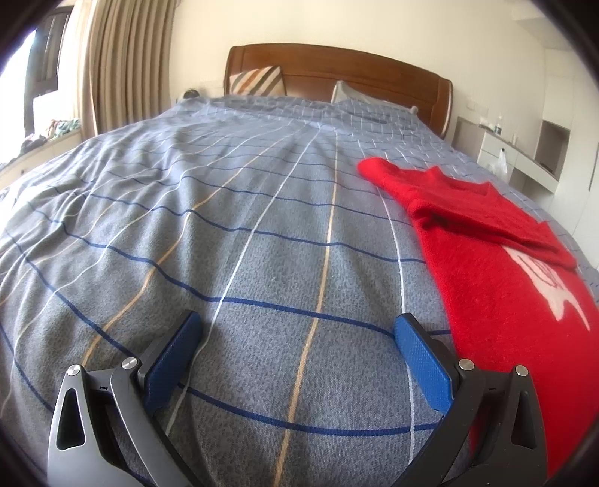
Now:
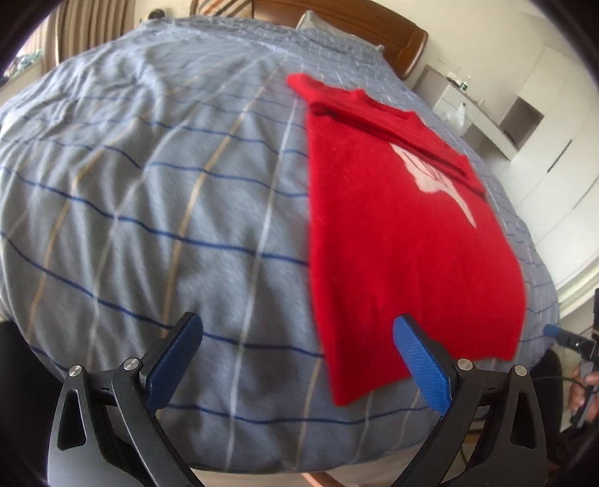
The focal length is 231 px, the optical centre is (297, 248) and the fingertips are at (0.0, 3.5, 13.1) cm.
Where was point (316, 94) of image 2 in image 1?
[405, 188]
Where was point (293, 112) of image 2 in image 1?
[392, 228]
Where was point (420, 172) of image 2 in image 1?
[543, 284]
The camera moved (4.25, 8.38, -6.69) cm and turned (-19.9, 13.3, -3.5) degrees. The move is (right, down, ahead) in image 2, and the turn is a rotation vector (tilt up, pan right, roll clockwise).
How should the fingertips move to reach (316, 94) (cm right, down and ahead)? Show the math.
Match in image 1: (405, 188)
Lens distortion: too large to triangulate
Depth by eye ≈ 23.9 cm
Right of the camera ≈ 2.4 cm
Down from the camera ≈ -19.1 cm
Offset = (right, down, depth) − fingertips = (2.4, -19.1, 23.9) − (0.0, 3.5, 13.1) = (2.4, -22.6, 10.8) cm
Between the fingers? no
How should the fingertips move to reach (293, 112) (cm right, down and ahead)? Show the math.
Match in image 1: (392, 228)
Lens distortion: too large to triangulate
Depth by eye ≈ 23.4 cm
Right of the camera ≈ -0.4 cm
Down from the camera ≈ -15.7 cm
Offset = (right, down, depth) − fingertips = (-0.4, -15.7, 23.4) − (0.0, 3.5, 13.1) = (-0.4, -19.2, 10.3) cm
Between the fingers? no
